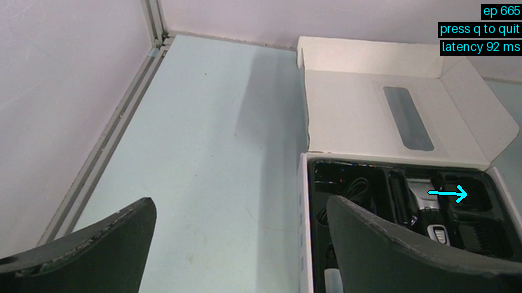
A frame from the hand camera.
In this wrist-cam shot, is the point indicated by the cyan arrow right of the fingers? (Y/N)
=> Y
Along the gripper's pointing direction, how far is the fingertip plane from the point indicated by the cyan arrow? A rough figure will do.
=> 15 centimeters
